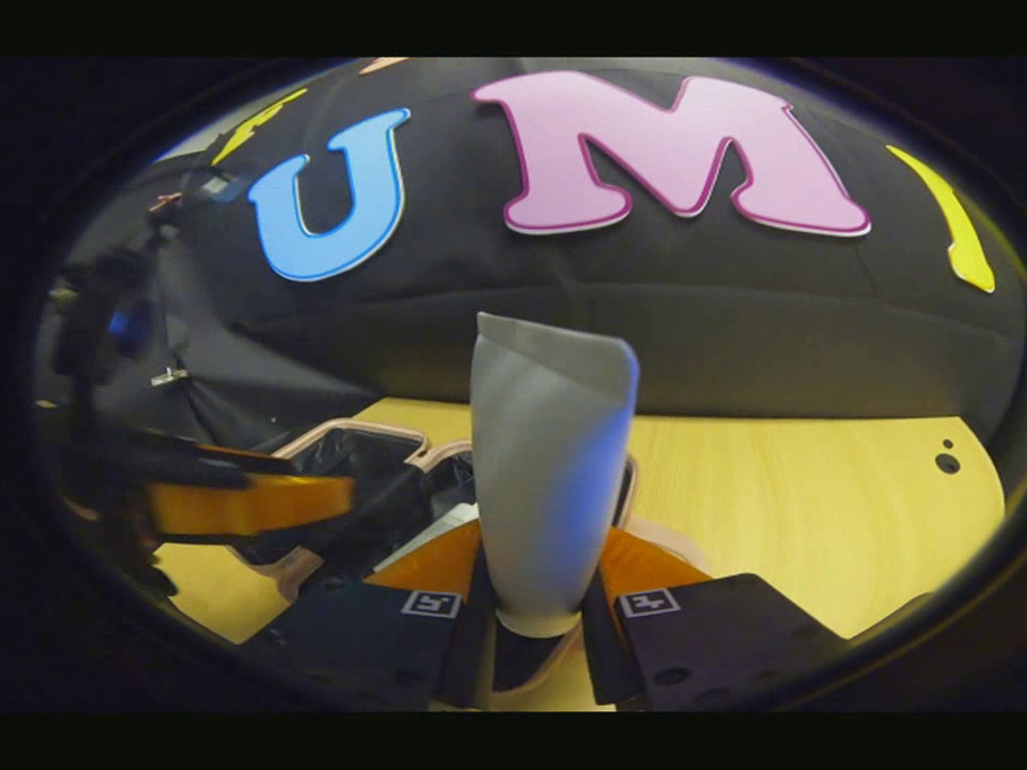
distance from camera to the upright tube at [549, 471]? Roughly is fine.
7 centimetres
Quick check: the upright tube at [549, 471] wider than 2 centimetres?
Yes
